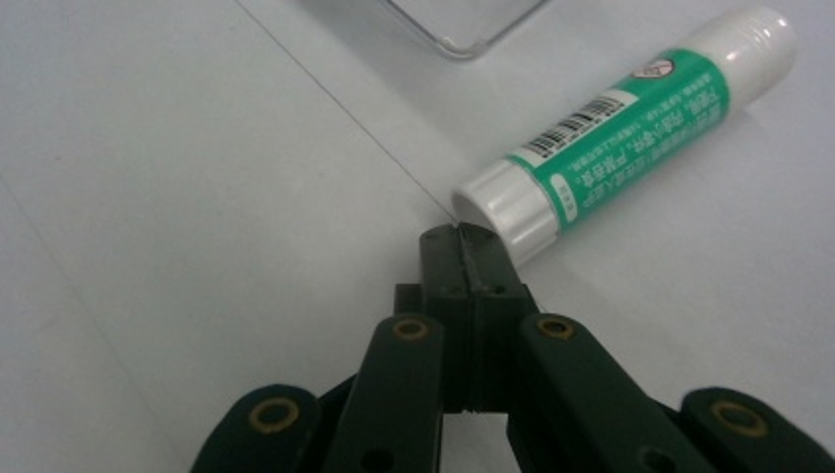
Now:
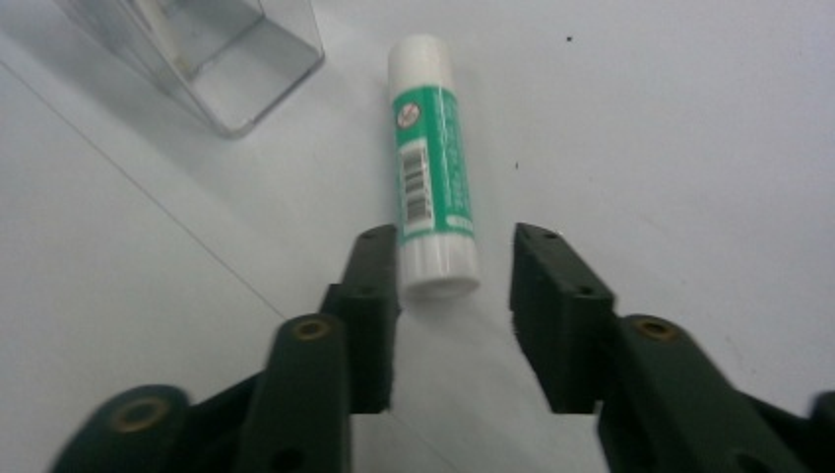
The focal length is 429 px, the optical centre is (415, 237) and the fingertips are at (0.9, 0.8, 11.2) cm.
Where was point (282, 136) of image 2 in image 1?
[525, 67]
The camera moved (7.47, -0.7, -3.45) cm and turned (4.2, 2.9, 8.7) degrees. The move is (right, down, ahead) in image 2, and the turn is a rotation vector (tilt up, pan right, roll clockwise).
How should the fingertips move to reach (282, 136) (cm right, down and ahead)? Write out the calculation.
Match in image 1: (525, 67)
Lens distortion: small
With the camera's turn undone = (525, 67) rotated by (-4.2, -2.9, -8.7) degrees = (476, 91)
Disparity in x = 476 - 282 = 194 px
Pixels from centre = 476 - 415 = 61 px
Depth = (focal length * move right - pixels from centre * move ahead) / disparity = (429 * 7.47 - 61 * (-3.45)) / 194 = (3204.63 - (-210.45)) / 194 = 3415.08 / 194 = 17.6 cm
Right of the camera = (x - centre x) * depth / focal length = (282 - 415) * 17.6 / 429 = -5.5 cm
Down from the camera = (y - centre y) * depth / focal length = (136 - 237) * 17.6 / 429 = -4.1 cm
From the fingertips = (right, down, depth) - fingertips = (-5.5, -4.1, 17.6) - (0.9, 0.8, 11.2) = (-6.4, -4.9, 6.4) cm
Is that point where the fingertips would close? no
